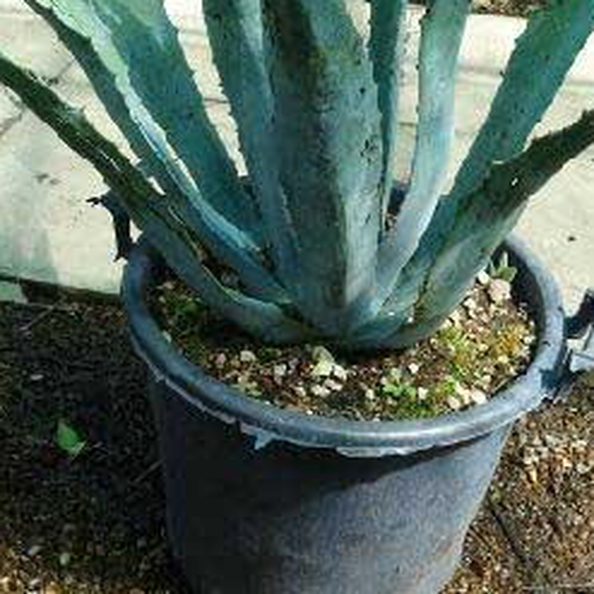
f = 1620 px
the black plastic pot near (335, 479) depth value:
5.0 feet
the agave leaf near (455, 8) depth value:
5.2 feet
pixel (119, 501) depth value:
6.1 feet
pixel (561, 532) depth value:
6.1 feet
